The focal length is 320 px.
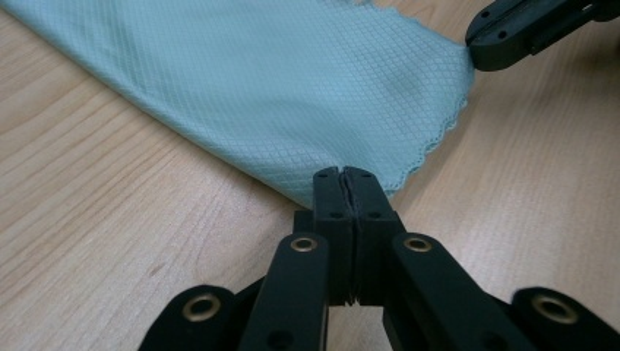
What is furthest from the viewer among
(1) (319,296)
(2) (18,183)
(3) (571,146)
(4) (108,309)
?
(3) (571,146)

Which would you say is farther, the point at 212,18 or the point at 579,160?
the point at 212,18

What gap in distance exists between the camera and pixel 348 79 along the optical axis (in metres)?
0.158

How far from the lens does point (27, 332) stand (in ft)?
0.333

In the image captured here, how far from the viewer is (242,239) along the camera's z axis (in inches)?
4.69

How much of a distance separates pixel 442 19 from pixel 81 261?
220 mm

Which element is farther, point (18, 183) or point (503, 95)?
point (503, 95)

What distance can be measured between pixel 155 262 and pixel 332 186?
7.2 cm

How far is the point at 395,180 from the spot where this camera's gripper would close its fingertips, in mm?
23

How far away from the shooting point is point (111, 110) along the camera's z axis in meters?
0.146

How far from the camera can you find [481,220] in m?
0.128

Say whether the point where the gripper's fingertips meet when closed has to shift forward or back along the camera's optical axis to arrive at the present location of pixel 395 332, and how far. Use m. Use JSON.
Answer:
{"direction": "back", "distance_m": 0.044}

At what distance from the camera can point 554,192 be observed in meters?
0.136

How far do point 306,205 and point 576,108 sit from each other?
155 mm

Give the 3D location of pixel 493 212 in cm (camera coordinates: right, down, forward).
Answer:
(7.6, 1.6, 12.9)

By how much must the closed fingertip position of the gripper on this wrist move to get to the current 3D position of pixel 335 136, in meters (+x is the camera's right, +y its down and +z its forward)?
(0.000, -0.022, 0.016)

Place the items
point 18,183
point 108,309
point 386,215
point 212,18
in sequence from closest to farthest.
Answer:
point 386,215
point 108,309
point 18,183
point 212,18

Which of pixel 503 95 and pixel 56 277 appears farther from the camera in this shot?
pixel 503 95

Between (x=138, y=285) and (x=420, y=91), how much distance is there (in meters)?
0.133

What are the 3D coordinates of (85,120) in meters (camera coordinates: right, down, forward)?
(-0.102, -0.025, 0.143)

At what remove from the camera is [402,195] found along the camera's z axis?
126mm

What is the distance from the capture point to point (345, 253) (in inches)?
2.99

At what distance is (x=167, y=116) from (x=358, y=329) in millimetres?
114

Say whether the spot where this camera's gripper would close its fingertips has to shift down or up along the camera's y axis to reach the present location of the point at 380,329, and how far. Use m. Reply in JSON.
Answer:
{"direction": "down", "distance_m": 0.046}

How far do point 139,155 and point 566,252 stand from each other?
0.178 m

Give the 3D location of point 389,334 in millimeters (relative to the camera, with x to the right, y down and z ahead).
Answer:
(19, 37, 72)

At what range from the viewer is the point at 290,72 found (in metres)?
0.160
